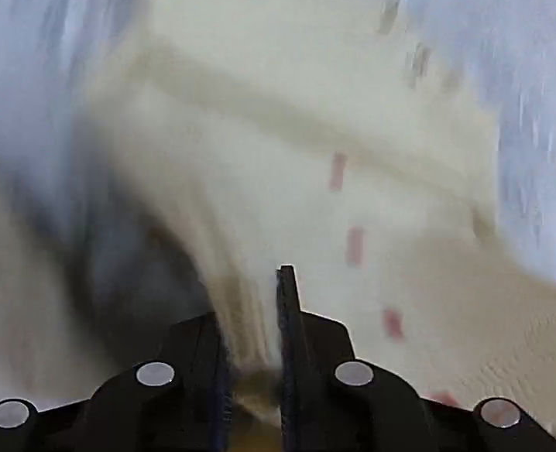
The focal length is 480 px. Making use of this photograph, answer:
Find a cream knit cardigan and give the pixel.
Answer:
(303, 90)

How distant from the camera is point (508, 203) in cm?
59.7

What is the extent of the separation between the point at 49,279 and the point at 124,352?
69 millimetres

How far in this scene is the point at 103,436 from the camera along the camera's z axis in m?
0.07

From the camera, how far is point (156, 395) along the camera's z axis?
0.08 metres

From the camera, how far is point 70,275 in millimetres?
296

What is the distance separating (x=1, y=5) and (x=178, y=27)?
146 mm

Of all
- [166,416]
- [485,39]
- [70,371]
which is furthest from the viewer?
[485,39]

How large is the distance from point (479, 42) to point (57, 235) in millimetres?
671

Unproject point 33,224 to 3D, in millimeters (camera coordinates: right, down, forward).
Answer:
(-161, 3, 288)

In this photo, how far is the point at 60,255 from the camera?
0.29 meters

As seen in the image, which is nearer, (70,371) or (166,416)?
(166,416)

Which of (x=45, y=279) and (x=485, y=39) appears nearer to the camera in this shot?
(x=45, y=279)

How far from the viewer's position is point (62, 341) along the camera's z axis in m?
0.28

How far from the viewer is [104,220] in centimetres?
31.7

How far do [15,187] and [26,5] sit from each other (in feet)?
0.48

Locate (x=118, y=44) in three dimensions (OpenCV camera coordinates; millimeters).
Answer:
(-126, -140, 341)

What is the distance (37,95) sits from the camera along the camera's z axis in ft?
0.99
